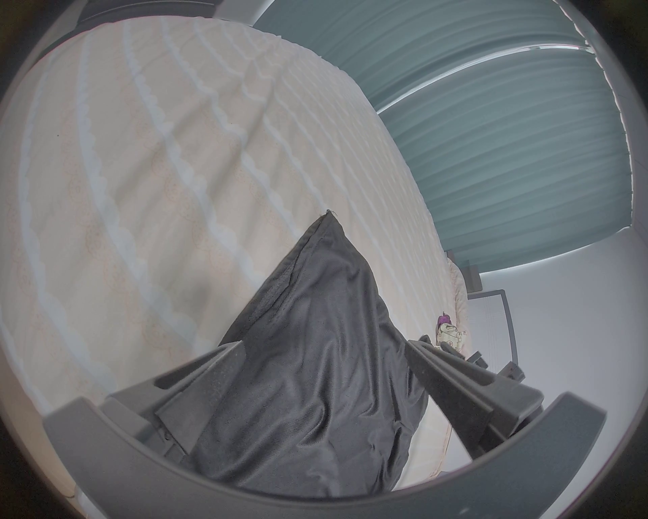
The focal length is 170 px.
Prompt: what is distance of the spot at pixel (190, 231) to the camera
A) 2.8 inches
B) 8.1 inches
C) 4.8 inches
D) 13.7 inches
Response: C

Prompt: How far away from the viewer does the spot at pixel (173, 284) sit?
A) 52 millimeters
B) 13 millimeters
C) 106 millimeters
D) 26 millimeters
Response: C

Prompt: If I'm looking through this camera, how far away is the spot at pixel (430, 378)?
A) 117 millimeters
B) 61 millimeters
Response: B

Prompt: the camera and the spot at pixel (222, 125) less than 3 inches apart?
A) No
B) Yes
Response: A

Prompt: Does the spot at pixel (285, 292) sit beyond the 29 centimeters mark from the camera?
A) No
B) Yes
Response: A

